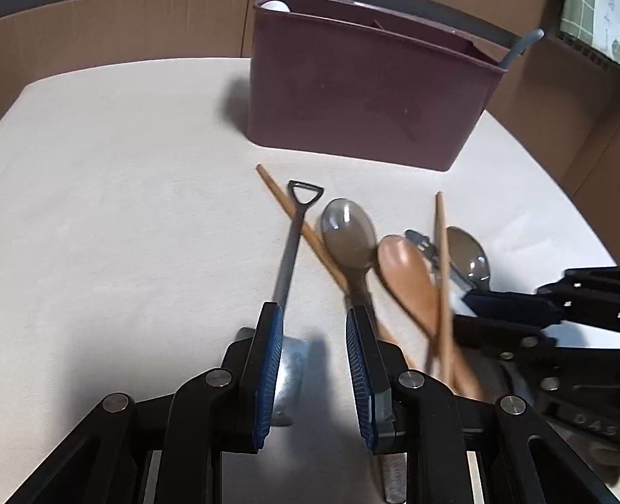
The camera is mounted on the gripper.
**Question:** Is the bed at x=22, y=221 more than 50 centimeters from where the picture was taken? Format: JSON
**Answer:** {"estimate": null}

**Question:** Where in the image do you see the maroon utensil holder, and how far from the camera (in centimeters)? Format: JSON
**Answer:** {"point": [366, 94], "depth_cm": 21}

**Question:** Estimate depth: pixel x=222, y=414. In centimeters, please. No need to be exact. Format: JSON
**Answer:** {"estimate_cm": 7}

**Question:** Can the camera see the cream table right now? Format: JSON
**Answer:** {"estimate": true}

